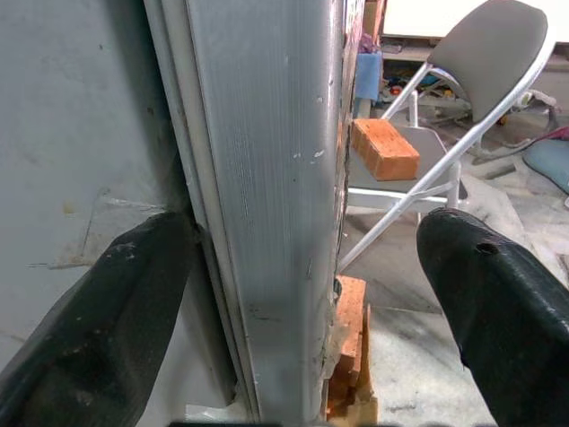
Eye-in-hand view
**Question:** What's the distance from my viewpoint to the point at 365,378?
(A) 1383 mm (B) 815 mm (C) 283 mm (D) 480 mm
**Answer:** (B) 815 mm

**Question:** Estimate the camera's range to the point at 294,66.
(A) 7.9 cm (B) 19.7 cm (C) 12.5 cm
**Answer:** (A) 7.9 cm

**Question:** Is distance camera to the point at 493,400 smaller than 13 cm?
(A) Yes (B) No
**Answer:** (A) Yes

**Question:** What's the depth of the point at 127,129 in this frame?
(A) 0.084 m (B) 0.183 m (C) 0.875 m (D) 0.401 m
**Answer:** (A) 0.084 m

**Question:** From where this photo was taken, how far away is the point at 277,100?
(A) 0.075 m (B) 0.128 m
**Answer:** (A) 0.075 m

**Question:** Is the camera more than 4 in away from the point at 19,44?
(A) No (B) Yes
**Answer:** (A) No

